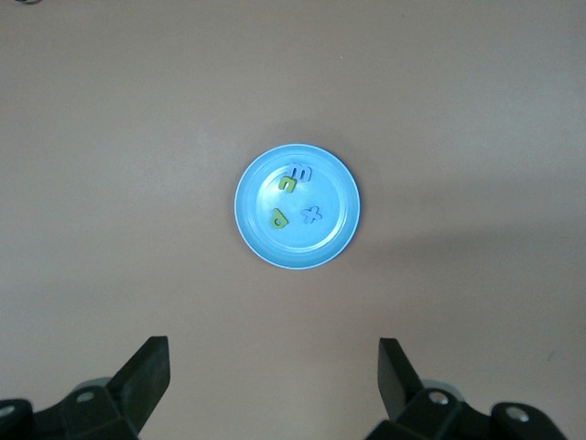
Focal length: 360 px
pixel (107, 129) z-depth: 23.5 in.
distance from pixel (18, 245) to pixel (567, 147): 37.0 in.
camera depth of pixel (535, 103): 21.3 in.
pixel (131, 22) depth (from camera): 22.5 in.
pixel (222, 100) depth: 22.6 in.
pixel (18, 245) range from camera: 25.0 in.
pixel (567, 147) camera range: 21.5 in.
